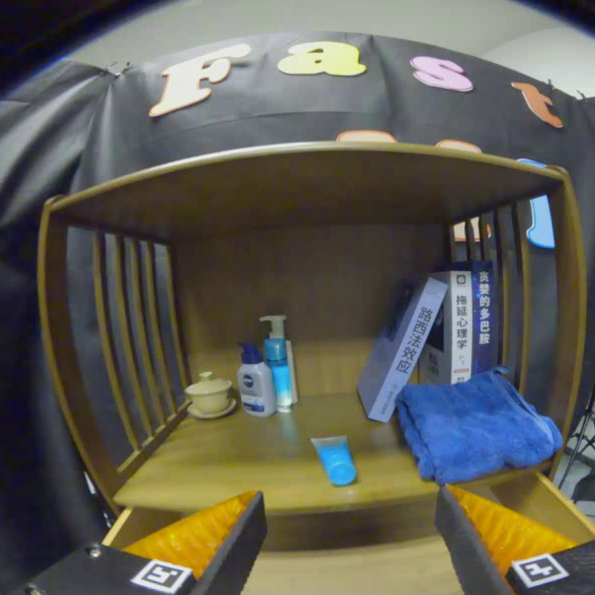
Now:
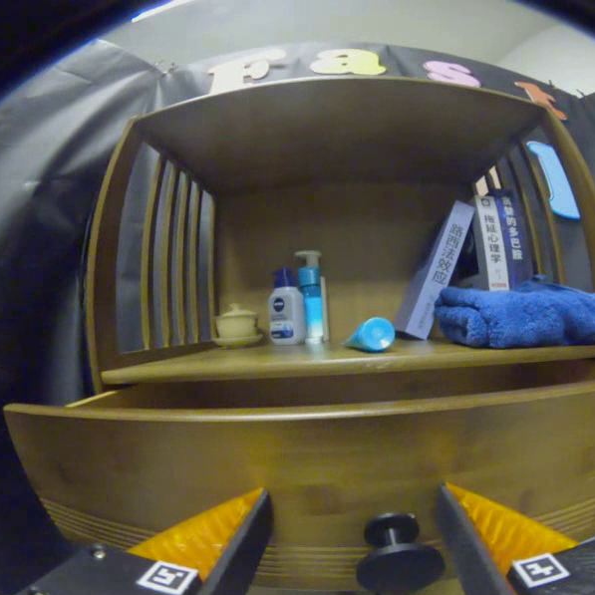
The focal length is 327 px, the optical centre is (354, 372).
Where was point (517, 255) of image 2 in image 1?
[484, 339]
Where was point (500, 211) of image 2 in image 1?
[475, 290]
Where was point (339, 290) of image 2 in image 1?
[305, 351]
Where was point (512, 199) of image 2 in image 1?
[490, 272]
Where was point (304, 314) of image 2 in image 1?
[273, 388]
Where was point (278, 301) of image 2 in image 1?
[247, 378]
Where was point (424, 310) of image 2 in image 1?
[386, 397]
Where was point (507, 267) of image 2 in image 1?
[472, 353]
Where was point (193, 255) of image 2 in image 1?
[157, 330]
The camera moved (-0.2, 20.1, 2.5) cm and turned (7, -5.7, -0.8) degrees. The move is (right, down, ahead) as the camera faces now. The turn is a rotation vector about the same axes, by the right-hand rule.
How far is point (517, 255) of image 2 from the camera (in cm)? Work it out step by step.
Same point in image 1: (484, 339)
Lens distortion: too large to triangulate
Estimated depth ≈ 41.3 cm
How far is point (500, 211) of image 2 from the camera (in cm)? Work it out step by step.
Same point in image 1: (475, 290)
Lens distortion: too large to triangulate
Estimated depth ≈ 40.5 cm
